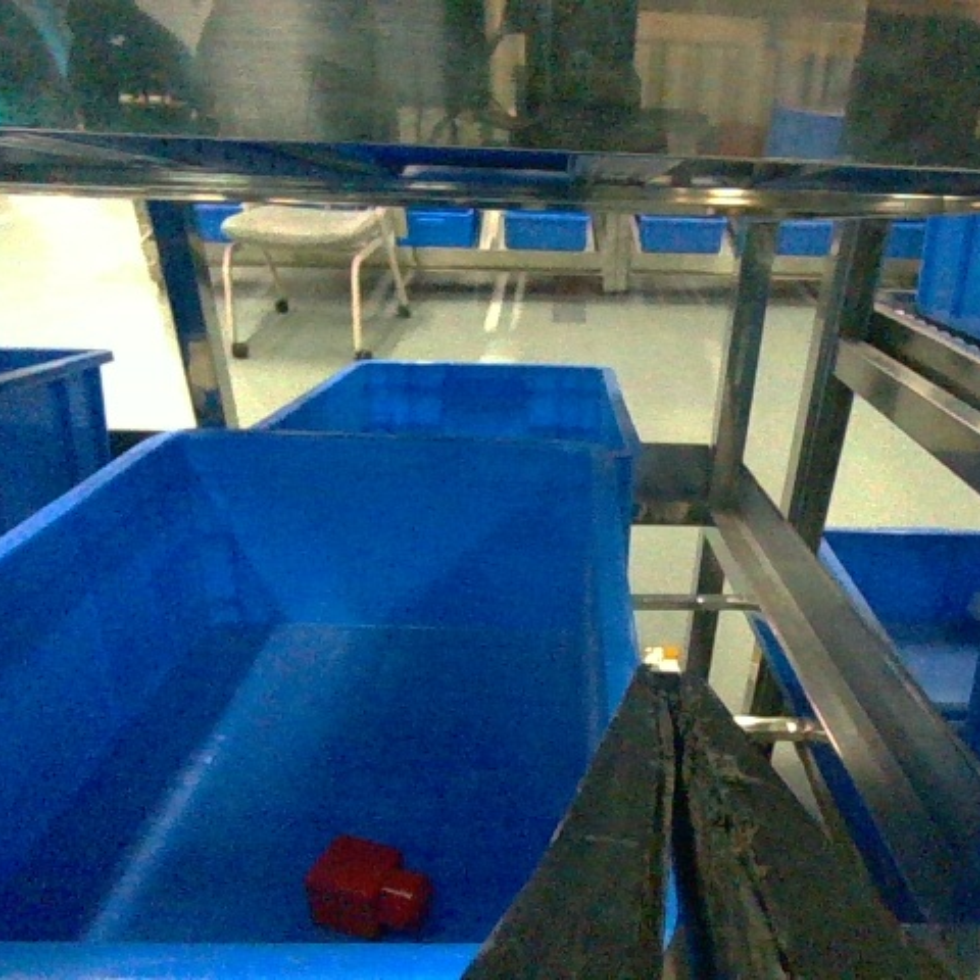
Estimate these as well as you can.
The alignment correction needed for the red block @ (x=360, y=887) in the end effector's frame is 12.1 cm to the left and 28.4 cm down.
Along where the gripper points, the separation between its tips and the red block @ (x=360, y=887) is 16.9 cm.
